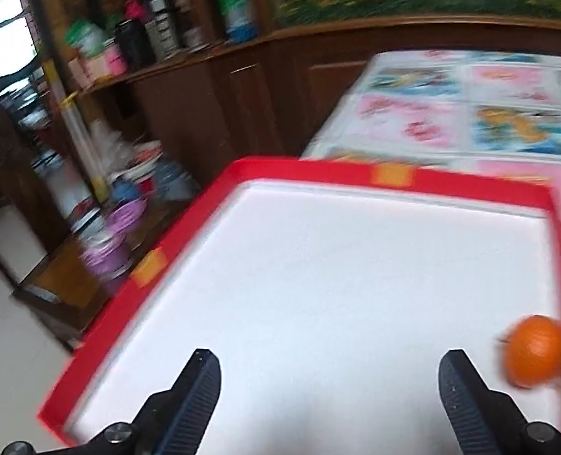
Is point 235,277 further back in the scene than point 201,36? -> No
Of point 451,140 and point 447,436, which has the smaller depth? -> point 447,436
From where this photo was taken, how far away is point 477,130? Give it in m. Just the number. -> 0.375
